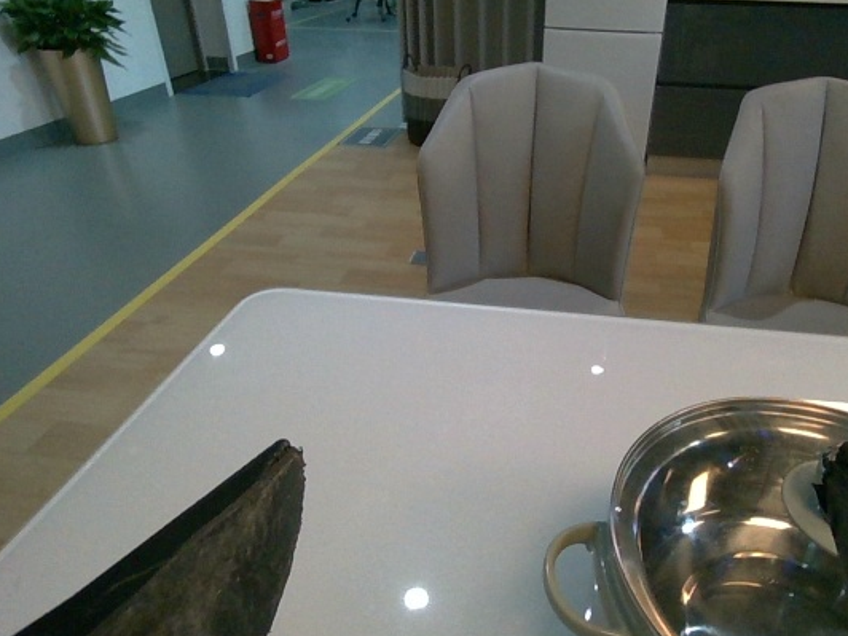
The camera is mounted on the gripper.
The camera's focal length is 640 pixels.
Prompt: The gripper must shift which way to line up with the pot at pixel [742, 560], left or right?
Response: Right

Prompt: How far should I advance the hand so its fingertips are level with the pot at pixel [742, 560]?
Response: ~22.4 centimetres

